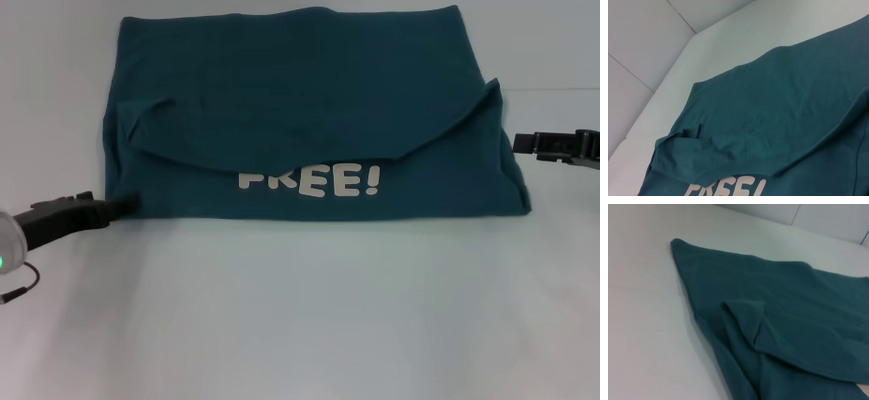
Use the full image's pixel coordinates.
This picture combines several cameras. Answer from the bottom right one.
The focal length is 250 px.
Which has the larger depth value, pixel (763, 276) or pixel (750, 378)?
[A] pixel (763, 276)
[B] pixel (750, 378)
A
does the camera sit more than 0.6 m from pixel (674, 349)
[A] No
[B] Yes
A
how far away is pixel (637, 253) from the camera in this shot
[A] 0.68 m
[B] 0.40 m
B
